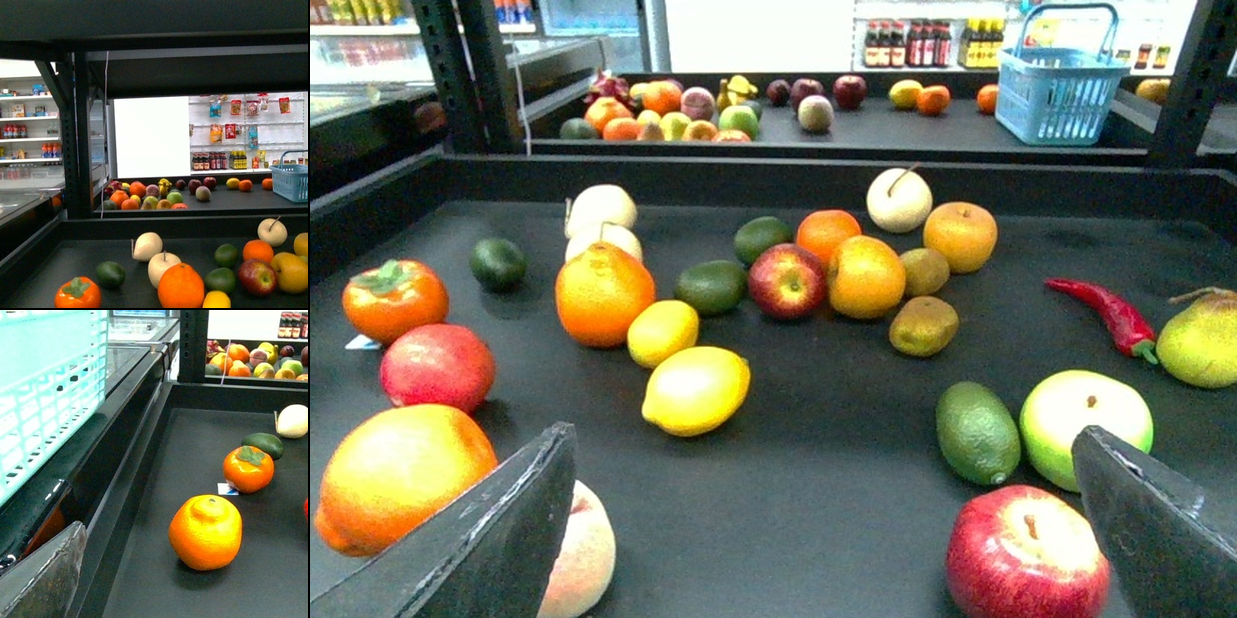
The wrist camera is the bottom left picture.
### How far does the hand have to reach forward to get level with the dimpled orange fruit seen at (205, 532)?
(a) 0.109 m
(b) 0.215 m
b

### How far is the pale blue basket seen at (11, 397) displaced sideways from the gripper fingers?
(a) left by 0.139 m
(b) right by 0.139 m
a

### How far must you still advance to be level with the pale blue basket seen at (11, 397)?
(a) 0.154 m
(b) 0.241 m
a

